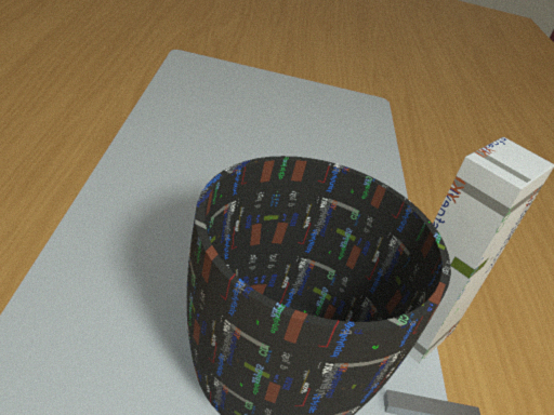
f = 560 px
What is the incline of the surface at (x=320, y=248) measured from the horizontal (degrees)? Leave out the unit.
83
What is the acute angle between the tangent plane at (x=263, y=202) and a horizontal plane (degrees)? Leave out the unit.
88
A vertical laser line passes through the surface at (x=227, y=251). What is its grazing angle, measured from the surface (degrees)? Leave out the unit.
7
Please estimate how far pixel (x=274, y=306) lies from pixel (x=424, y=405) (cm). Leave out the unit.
17
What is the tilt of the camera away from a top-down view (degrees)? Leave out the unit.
54
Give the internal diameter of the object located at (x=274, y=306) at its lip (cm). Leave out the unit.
13
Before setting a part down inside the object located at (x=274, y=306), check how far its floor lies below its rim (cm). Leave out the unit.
11
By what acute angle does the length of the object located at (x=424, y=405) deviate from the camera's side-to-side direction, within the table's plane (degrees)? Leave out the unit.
4
